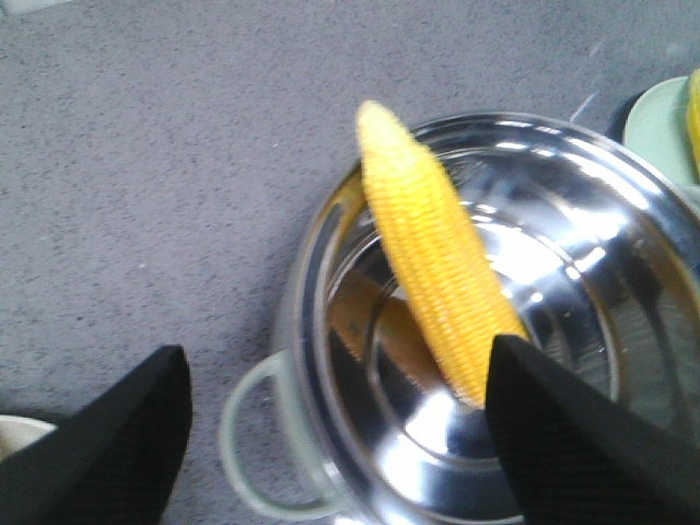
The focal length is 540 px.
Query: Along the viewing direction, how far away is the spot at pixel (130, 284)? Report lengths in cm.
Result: 37 centimeters
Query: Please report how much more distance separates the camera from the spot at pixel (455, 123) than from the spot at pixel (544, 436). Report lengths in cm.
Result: 21 centimeters
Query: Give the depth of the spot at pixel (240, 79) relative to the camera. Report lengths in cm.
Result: 45 centimeters
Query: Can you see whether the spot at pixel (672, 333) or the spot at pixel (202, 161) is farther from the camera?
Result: the spot at pixel (202, 161)
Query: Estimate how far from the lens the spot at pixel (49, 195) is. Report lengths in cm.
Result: 39 centimeters
